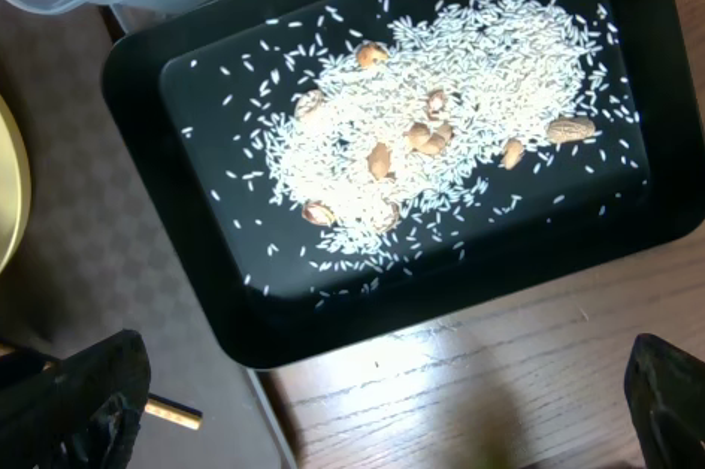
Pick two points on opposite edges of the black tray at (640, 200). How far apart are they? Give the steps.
Physical size ≈ 27.8 cm
Opposite edges: (155, 208), (682, 35)
Size in pixels = sqrt((682 - 155)^2 + (208 - 35)^2) = 555 px
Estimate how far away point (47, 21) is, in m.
0.267
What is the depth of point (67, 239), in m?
0.293
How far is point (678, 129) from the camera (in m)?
0.251
